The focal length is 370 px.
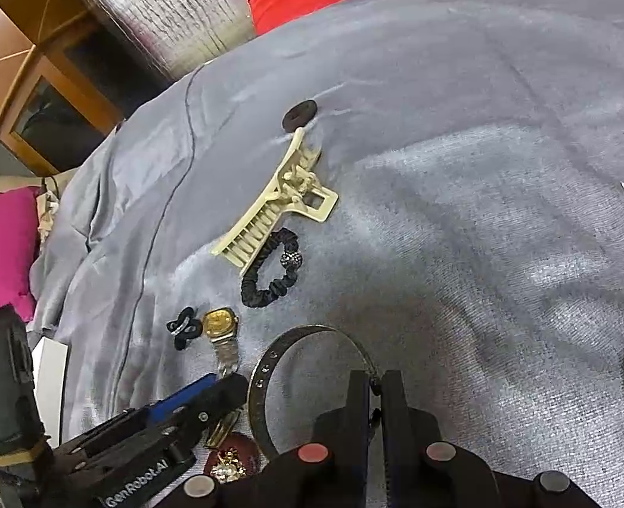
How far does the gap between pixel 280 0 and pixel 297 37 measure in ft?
0.606

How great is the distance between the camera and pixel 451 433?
134 millimetres

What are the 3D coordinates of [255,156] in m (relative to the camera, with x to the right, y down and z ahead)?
(-0.062, -0.105, 0.385)

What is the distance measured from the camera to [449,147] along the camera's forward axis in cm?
22.3

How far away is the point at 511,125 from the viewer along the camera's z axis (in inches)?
8.13

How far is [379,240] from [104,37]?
111.9cm

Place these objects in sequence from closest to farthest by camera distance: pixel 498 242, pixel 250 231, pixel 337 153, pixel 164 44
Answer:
pixel 498 242 → pixel 250 231 → pixel 337 153 → pixel 164 44

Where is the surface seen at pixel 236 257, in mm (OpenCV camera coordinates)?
(-54, 2, 260)

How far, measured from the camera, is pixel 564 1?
26.3 centimetres

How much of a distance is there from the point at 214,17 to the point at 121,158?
0.518m

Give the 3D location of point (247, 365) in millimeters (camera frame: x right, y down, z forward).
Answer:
(-43, 70, 224)

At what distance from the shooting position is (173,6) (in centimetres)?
80.3

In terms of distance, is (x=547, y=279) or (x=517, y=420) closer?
(x=517, y=420)

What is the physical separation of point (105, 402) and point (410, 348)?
303mm

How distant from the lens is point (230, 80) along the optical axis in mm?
573

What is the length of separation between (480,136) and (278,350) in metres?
0.181

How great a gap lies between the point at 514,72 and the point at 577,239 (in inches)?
6.76

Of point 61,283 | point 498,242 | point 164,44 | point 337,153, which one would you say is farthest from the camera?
point 164,44

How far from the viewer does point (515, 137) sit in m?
0.200

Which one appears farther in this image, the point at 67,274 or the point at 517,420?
the point at 67,274

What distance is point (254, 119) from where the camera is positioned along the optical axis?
462 mm

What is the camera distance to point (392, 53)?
0.359m

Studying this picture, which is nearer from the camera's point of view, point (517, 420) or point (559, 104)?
point (517, 420)
